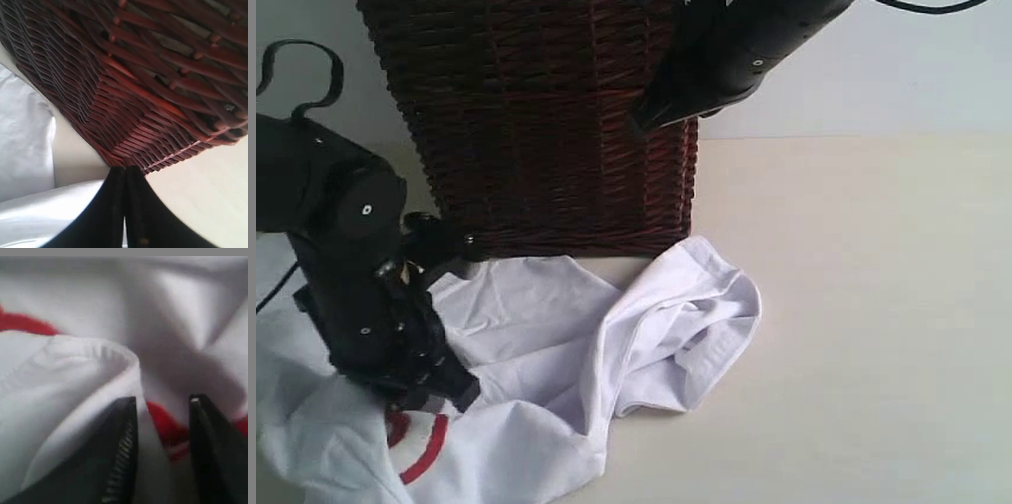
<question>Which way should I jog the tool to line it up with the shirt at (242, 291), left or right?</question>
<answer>right</answer>
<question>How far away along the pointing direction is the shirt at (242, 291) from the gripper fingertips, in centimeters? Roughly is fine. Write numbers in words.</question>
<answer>three centimetres</answer>
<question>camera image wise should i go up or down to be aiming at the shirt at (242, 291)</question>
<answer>up</answer>
